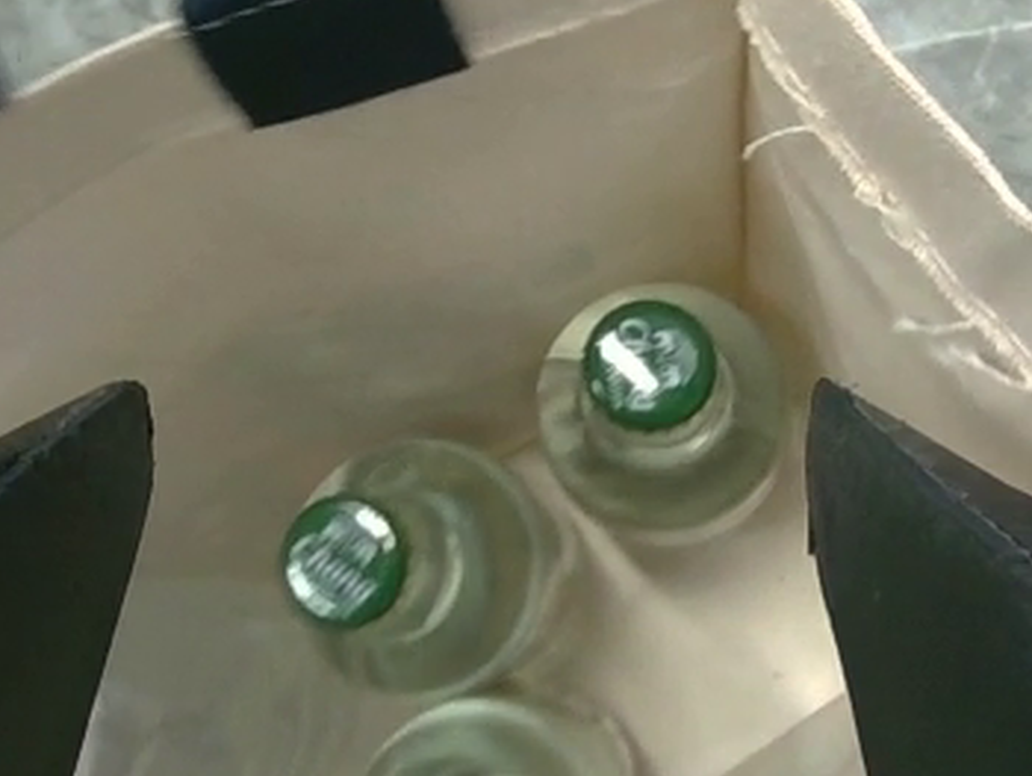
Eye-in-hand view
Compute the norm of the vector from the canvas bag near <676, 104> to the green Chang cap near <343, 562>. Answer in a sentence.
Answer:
That's roughly 11.1 cm.
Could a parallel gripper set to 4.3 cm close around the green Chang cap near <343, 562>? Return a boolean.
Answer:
True
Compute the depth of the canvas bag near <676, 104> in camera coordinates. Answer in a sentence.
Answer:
I'd estimate 21.3 cm.
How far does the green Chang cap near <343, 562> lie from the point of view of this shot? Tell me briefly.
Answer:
Close to 23.1 cm.
